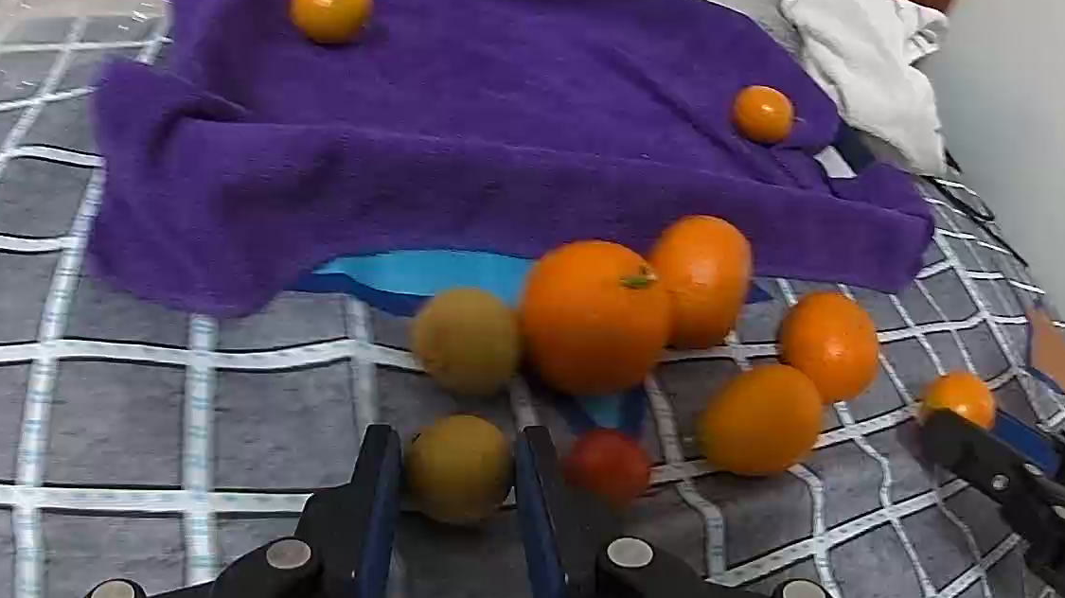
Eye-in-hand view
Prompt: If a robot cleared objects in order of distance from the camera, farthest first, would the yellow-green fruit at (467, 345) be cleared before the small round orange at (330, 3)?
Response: no

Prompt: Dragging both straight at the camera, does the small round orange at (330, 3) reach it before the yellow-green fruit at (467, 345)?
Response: no

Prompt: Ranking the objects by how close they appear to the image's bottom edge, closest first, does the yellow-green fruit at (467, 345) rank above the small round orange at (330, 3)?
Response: yes

